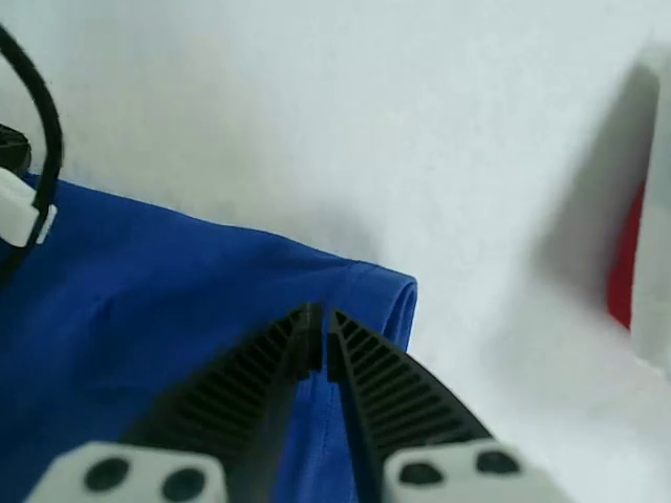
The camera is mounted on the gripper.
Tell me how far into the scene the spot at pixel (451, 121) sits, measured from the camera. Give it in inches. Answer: 7.6 inches.
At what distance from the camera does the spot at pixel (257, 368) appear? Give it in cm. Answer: 10.2 centimeters.
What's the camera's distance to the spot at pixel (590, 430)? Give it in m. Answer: 0.197 meters.
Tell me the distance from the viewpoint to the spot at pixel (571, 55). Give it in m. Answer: 0.196 meters.
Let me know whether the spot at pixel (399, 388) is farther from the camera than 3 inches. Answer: Yep.
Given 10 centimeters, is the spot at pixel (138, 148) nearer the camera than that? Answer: Nope.
